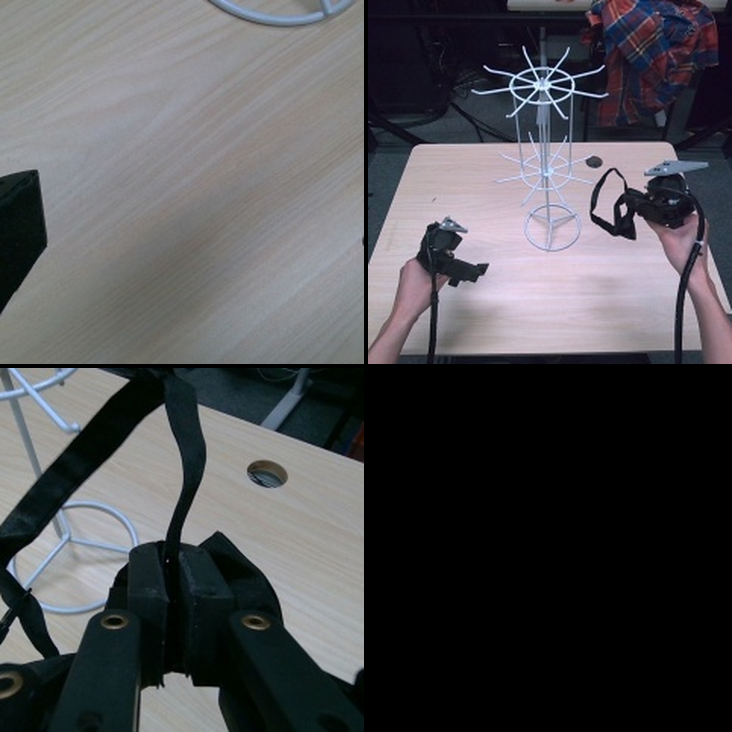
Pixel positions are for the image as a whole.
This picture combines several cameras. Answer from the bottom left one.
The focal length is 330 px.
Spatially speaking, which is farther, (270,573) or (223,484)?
(223,484)

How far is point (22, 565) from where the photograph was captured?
0.321 metres

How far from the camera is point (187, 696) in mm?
274

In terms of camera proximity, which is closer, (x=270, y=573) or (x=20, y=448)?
(x=270, y=573)

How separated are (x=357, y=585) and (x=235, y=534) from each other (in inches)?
4.98

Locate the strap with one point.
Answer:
[105, 436]

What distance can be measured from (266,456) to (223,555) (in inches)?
14.67

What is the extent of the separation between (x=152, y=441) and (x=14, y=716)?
0.429m

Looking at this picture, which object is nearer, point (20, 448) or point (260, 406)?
point (20, 448)

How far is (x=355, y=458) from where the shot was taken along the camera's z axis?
3.515 feet

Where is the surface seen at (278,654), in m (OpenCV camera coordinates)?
(0.017, 0.019, 0.063)

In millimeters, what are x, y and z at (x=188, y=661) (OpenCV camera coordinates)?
(1, 27, 79)

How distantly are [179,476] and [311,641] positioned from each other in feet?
0.759

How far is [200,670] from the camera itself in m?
0.079

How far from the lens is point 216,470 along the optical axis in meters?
0.420

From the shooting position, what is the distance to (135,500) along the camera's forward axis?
1.257ft

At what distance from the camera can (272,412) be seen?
149.9 centimetres

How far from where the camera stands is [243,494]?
1.319ft
